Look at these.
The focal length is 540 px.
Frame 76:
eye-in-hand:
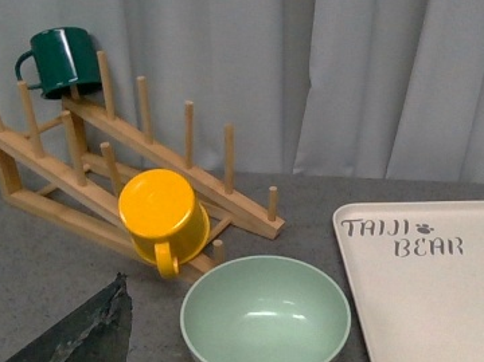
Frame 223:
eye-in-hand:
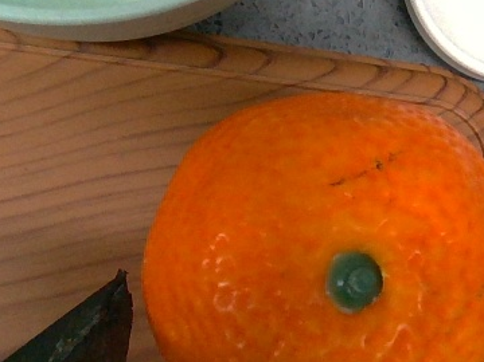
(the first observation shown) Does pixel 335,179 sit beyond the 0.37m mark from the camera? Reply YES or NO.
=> YES
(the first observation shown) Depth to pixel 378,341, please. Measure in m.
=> 0.464
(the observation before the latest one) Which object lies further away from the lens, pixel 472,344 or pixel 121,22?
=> pixel 121,22
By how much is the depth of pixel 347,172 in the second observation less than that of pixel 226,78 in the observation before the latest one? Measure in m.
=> 0.575
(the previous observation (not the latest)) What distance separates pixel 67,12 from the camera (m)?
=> 0.659
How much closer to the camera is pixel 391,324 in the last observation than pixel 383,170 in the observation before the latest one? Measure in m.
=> 0.640
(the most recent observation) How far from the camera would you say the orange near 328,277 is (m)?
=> 0.077
